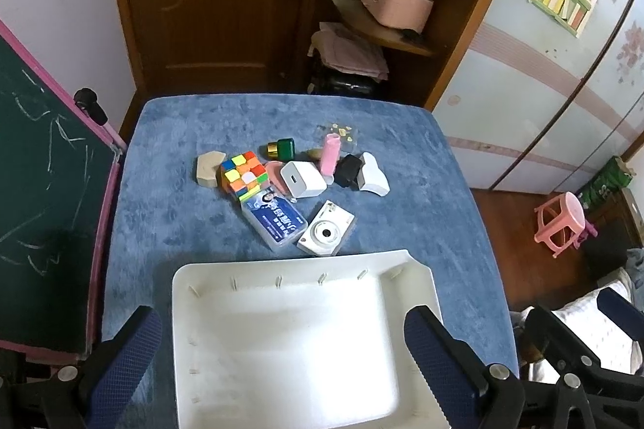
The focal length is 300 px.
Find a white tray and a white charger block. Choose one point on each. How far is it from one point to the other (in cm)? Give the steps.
White tray: pixel (299, 271), depth ≈ 37.0 cm
White charger block: pixel (302, 187), depth ≈ 44.0 cm
Gap across the image ≈ 11.4 cm
Depth gap = 44.0 − 37.0 = 7.0 cm
Straight-line distance = √(gap across the image² + depth gap²) = √(11.4² + 7.0²) = 13.4 cm
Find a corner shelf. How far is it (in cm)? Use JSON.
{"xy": [377, 30], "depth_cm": 77.2}
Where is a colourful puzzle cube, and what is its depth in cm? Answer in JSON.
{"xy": [244, 177], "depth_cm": 42.3}
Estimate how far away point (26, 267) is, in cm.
35.7
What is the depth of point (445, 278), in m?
0.436
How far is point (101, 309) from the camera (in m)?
0.512
